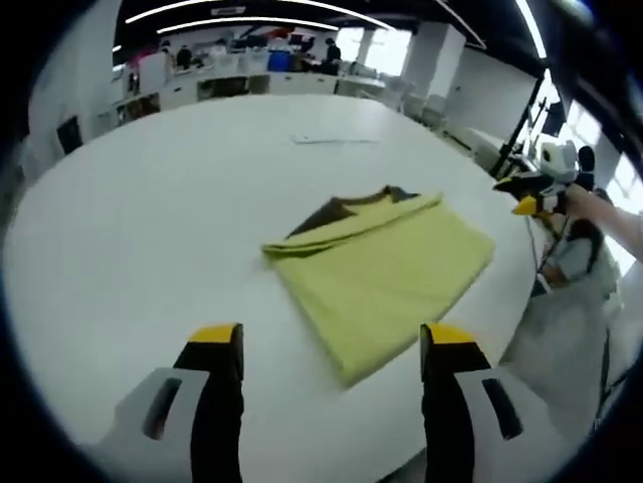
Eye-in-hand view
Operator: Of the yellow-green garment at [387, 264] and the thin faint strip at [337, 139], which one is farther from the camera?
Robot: My answer is the thin faint strip.
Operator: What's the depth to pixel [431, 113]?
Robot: Roughly 290.1 centimeters.
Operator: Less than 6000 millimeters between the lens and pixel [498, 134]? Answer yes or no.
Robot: yes
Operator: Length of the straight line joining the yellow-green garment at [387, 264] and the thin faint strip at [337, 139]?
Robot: Estimated: 39.3 centimeters.
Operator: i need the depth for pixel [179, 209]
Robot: Roughly 26.6 centimeters from the viewpoint.
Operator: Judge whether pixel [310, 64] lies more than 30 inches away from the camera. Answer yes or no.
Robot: yes
